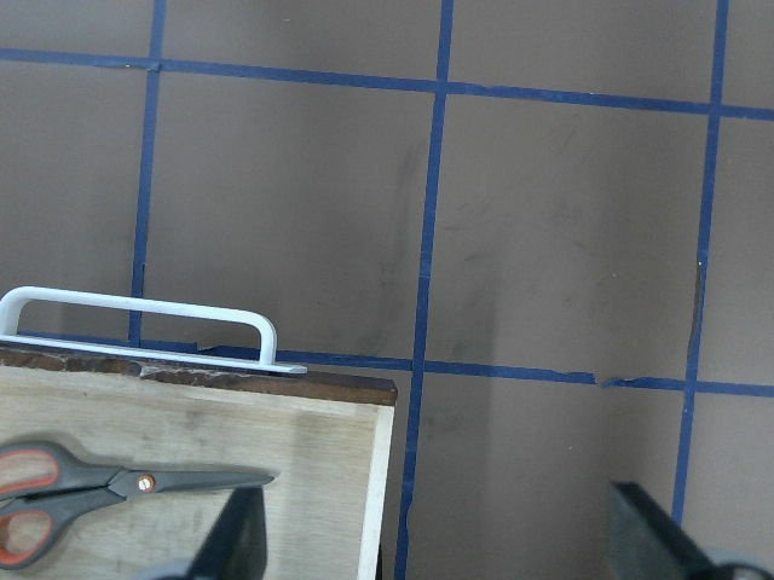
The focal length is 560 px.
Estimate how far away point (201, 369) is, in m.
0.31
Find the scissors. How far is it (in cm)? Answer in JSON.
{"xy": [55, 488], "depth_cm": 35.4}
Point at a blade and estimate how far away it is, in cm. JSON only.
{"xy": [133, 483], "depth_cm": 35.8}
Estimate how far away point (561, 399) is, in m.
0.49
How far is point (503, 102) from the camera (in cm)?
48.0
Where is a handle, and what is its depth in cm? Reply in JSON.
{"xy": [15, 301], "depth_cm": 33.4}
